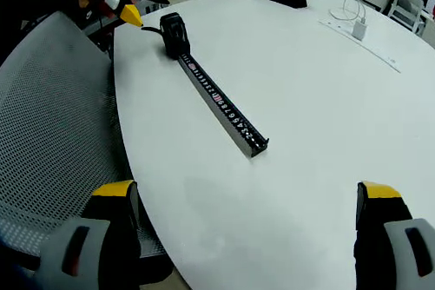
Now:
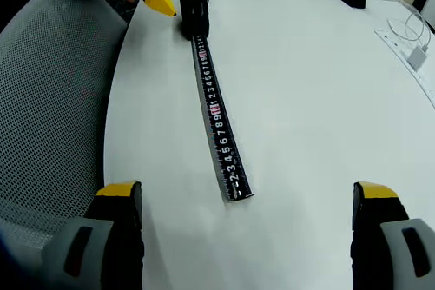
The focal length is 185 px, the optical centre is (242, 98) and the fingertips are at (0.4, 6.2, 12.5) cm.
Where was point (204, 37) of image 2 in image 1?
[188, 54]
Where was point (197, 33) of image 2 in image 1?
[181, 53]
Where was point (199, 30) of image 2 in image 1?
[182, 51]
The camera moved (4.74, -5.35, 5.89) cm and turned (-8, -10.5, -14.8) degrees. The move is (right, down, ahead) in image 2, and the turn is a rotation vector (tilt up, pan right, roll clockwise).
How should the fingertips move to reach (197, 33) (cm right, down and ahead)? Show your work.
In image 1: (181, 53)
Lens distortion: small
Without the rotation = (181, 53) rotated by (8, 10.5, 14.8) degrees = (231, 17)
Shift in x = 231 − 197 = 34 px
Pixels from centre = 231 − 242 = -11 px
Depth = (focal length × move right − pixels from centre × move ahead) / shift = (185 × 4.74 − (-11) × 5.89) / 34 = (876.9 − (-64.79)) / 34 = 941.69 / 34 = 27.7 cm
Right of the camera ≈ -7.2 cm
Down from the camera ≈ -10.4 cm
From the fingertips = (right, down, depth) − fingertips = (-7.2, -10.4, 27.7) − (0.4, 6.2, 12.5) = (-7.6, -16.6, 15.2) cm
Between the fingers? no
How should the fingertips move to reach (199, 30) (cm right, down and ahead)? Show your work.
In image 1: (182, 51)
Lens distortion: small
Without the rotation = (182, 51) rotated by (8, 10.5, 14.8) degrees = (233, 15)
Shift in x = 233 − 199 = 34 px
Pixels from centre = 233 − 242 = -9 px
Depth = (focal length × move right − pixels from centre × move ahead) / shift = (185 × 4.74 − (-9) × 5.89) / 34 = (876.9 − (-53.01)) / 34 = 929.91 / 34 = 27.4 cm
Right of the camera ≈ -6.8 cm
Down from the camera ≈ -10.7 cm
From the fingertips = (right, down, depth) − fingertips = (-6.8, -10.7, 27.4) − (0.4, 6.2, 12.5) = (-7.2, -16.9, 14.9) cm
Between the fingers? no
